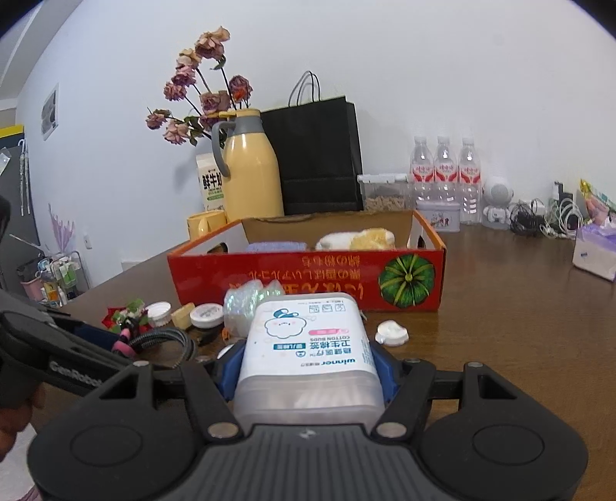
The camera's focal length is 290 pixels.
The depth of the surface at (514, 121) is 52.2 cm.
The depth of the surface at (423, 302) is 28.3 cm.
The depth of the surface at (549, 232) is 51.6 cm.
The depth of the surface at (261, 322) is 12.3 cm.
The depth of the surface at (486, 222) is 62.5 cm.
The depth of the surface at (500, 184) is 56.1 cm.
